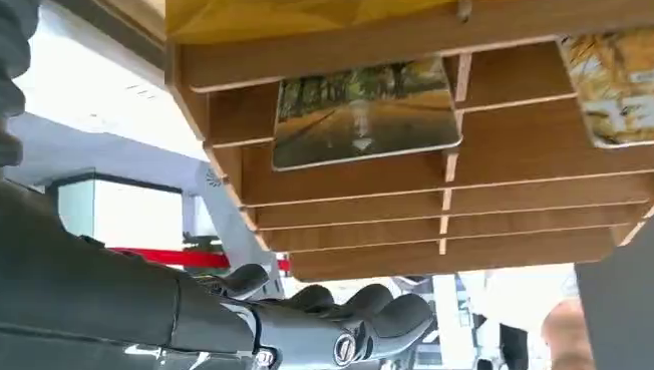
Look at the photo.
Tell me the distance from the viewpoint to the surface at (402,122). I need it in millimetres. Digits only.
125

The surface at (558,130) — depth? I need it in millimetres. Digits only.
199

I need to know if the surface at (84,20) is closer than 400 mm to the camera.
Yep.

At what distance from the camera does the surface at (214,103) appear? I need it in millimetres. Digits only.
180

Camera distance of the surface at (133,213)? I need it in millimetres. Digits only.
3385

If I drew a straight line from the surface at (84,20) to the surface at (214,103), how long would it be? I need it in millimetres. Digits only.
70

